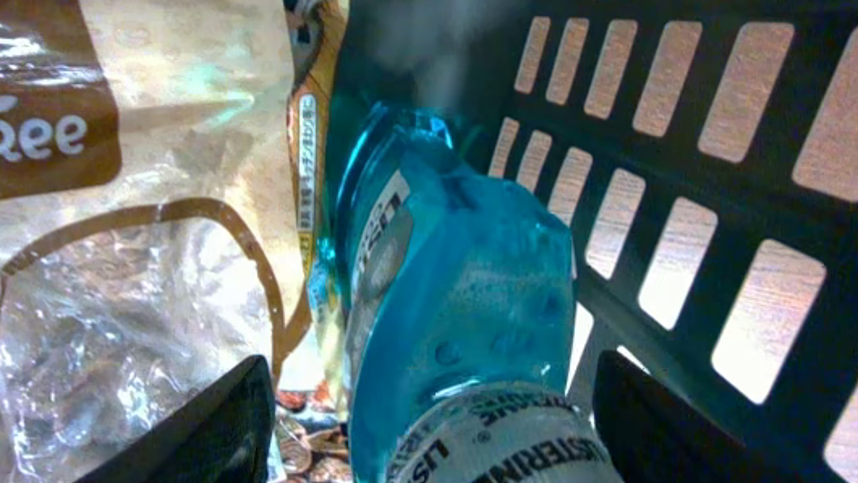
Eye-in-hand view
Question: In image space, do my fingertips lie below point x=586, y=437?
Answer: no

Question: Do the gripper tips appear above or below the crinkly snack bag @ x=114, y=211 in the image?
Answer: below

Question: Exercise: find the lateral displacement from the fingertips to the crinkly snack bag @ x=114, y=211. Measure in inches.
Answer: 3.3 inches left

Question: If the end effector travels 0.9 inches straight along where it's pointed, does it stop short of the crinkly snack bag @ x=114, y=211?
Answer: yes

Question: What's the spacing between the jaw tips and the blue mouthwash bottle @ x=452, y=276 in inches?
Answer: 0.9 inches

